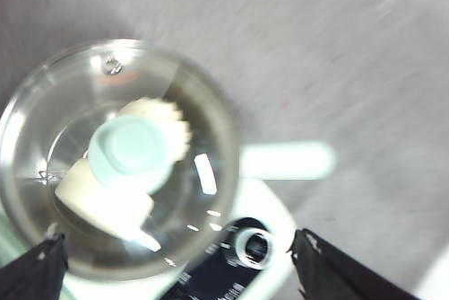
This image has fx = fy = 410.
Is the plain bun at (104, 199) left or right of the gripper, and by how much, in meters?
left: 0.051
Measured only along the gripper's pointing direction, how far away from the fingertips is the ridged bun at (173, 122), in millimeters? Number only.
153
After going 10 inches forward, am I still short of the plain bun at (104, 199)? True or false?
False
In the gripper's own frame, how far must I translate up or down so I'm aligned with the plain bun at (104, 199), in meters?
down: 0.053
